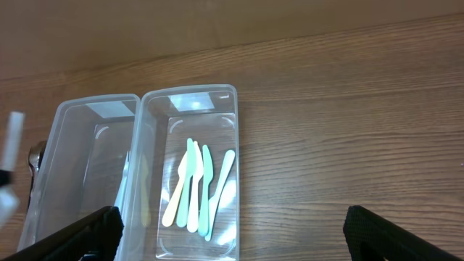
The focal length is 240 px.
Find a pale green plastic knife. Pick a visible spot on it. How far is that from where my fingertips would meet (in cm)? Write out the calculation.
Where the fingertips would meet: pixel (229, 216), depth ≈ 9.5 cm
Pale green plastic knife: pixel (183, 212), depth ≈ 45.1 cm
Forward = object depth - fingertip depth = 45.1 - 9.5 = 35.6 cm
Right of the fingertips ≈ -9.0 cm
Down from the fingertips ≈ 12.5 cm
Total distance = sqrt(forward^2 + right^2 + down^2) = sqrt(35.6^2 + (-9.0)^2 + 12.5^2) = 38.8 cm
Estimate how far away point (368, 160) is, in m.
0.44
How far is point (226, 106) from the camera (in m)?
0.49
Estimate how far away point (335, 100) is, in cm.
49.1
